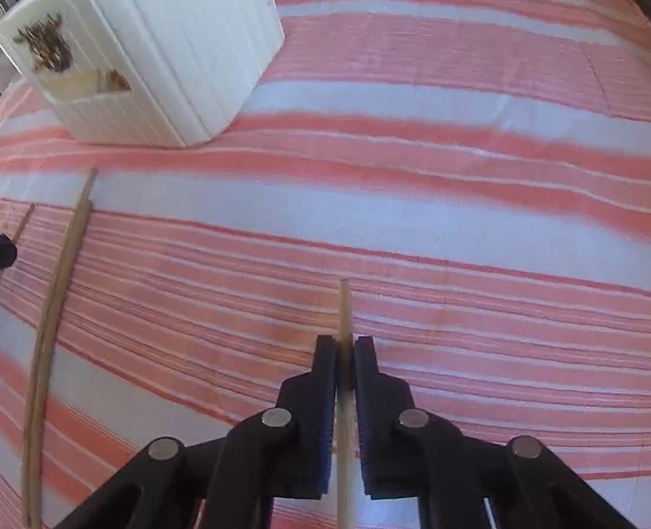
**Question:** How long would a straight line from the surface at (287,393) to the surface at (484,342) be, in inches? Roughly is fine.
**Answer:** Roughly 3 inches.

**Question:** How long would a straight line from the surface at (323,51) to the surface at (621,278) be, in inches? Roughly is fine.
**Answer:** Roughly 8 inches.

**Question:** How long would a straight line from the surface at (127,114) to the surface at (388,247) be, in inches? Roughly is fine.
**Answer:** Roughly 6 inches.

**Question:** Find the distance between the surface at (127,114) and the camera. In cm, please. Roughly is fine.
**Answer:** That's 17 centimeters.

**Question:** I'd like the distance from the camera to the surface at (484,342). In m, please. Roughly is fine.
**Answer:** I'd estimate 0.13 meters.

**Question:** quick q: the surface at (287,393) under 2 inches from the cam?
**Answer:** No

